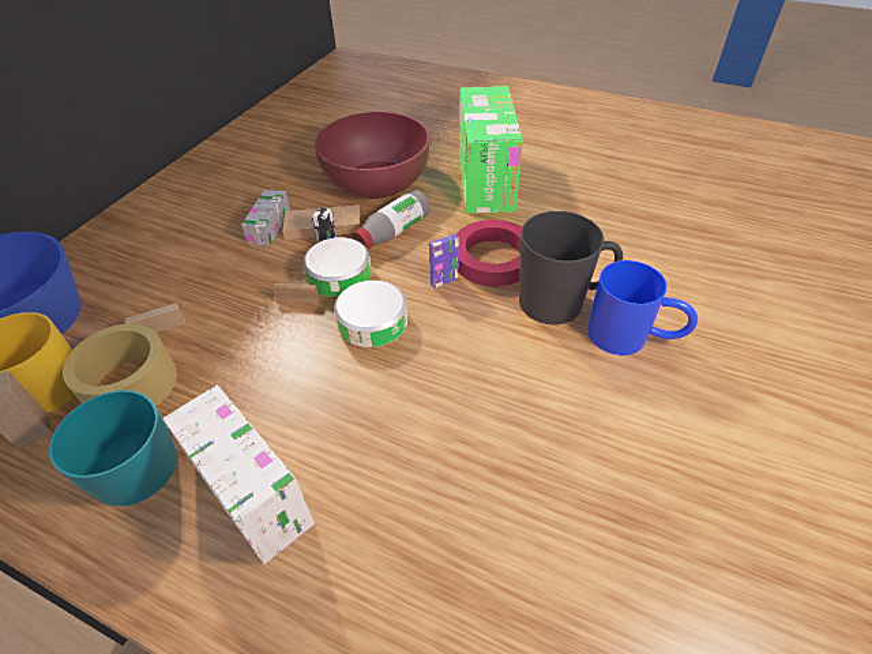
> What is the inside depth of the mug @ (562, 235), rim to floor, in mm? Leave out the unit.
101
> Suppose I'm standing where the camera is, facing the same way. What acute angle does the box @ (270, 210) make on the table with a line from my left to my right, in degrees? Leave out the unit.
80
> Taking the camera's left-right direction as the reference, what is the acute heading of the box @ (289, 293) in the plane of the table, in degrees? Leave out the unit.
6
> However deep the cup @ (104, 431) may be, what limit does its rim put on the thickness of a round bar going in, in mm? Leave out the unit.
88
